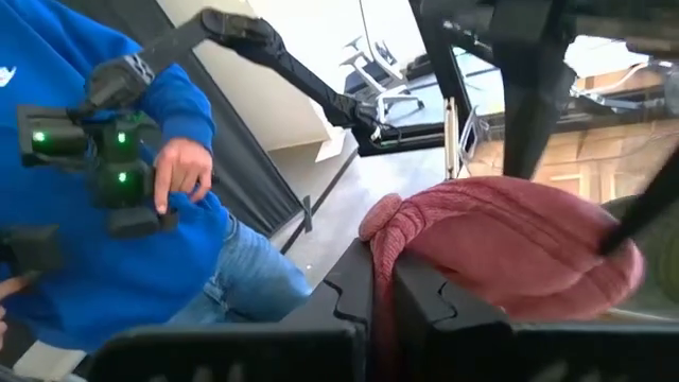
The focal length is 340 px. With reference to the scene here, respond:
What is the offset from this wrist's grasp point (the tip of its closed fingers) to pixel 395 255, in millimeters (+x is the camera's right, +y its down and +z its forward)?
(2, -2, -20)

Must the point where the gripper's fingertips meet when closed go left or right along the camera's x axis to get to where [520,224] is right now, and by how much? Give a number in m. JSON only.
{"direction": "right", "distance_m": 0.045}

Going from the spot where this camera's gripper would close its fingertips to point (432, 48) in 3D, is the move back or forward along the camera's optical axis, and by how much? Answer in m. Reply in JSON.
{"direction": "forward", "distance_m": 0.491}

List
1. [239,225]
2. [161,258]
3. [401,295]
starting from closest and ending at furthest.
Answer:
1. [401,295]
2. [161,258]
3. [239,225]

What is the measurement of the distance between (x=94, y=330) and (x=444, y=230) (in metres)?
0.68

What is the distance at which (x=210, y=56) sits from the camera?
313.0 centimetres

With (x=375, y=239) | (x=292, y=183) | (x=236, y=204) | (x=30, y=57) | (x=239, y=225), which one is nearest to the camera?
(x=375, y=239)

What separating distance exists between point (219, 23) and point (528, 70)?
598 mm

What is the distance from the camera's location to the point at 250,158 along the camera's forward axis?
215.4 cm

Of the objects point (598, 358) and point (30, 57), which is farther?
point (30, 57)

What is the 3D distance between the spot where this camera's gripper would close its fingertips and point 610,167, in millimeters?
529

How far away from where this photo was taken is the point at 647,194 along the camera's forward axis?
0.395 ft

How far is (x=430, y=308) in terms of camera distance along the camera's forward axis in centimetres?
6.2

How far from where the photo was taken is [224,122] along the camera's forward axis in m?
1.98

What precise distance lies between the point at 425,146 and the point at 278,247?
172.6 centimetres

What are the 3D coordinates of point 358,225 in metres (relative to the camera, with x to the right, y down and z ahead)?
(0.074, 0.207, 2.103)

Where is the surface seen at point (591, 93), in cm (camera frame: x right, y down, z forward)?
(41.0, -16.3, 57.0)

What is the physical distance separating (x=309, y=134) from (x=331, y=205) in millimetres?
1235

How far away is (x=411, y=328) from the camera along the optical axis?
69 mm

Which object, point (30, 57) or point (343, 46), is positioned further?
point (343, 46)

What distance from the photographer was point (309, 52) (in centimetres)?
300.6

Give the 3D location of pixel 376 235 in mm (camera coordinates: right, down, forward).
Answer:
(9, 12, 98)

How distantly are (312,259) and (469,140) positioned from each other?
5.056 feet

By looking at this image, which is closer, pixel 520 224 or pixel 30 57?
pixel 520 224

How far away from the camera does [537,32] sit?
135 mm

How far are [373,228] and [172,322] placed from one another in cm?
70.4

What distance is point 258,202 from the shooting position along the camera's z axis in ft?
7.40
